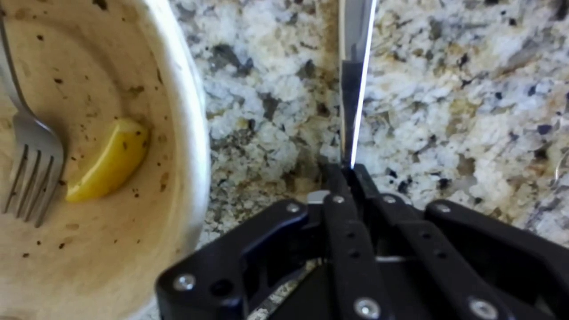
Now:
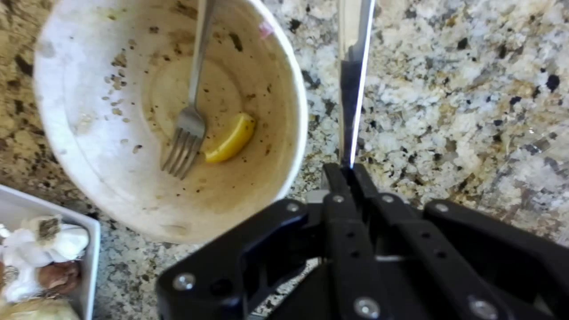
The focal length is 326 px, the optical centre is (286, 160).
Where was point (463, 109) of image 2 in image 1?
[489, 107]
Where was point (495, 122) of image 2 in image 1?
[540, 129]
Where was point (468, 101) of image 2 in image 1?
[498, 94]
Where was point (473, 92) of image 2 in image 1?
[508, 80]
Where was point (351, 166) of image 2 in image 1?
on the gripper
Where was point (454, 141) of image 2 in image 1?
[472, 159]
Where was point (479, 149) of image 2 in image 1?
[511, 171]
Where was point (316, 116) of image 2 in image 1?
[250, 121]
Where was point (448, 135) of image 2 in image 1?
[462, 150]
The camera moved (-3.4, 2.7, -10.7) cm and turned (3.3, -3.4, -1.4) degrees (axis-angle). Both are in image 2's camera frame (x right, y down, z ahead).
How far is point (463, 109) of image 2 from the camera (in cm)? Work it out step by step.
Same point in image 1: (489, 107)
Lens distortion: small
With the camera's turn undone = (489, 107) rotated by (-3.3, 3.4, 1.4) degrees = (516, 130)
Parallax in x = 516 - 463 = 53 px
Pixels from centre = 516 - 286 = 230 px
Depth = (focal length * move right - pixels from centre * move ahead) / parallax = (326 * (-3.4) - 230 * (-10.7)) / 53 = (-1108.4 - (-2461)) / 53 = 1352.6 / 53 = 25.5 cm
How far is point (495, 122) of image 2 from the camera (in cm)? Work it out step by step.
Same point in image 1: (540, 129)
Lens distortion: small
With the camera's turn undone = (540, 129) rotated by (-3.3, 3.4, 1.4) degrees = (572, 154)
Parallax in x = 572 - 495 = 77 px
Pixels from centre = 572 - 286 = 286 px
Depth = (focal length * move right - pixels from centre * move ahead) / parallax = (326 * (-3.4) - 286 * (-10.7)) / 77 = (-1108.4 - (-3060.2)) / 77 = 1951.8 / 77 = 25.3 cm
